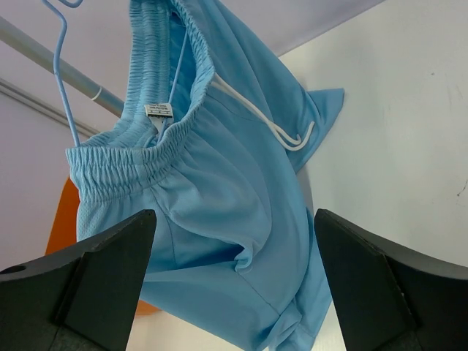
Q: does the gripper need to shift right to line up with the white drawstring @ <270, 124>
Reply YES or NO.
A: YES
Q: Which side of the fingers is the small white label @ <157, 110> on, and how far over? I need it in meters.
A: Maybe 0.079 meters left.
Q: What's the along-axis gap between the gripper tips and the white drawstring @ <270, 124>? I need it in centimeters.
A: Around 25.3 centimeters forward.
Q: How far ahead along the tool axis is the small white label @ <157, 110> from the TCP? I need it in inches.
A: That'd be 6.3 inches.
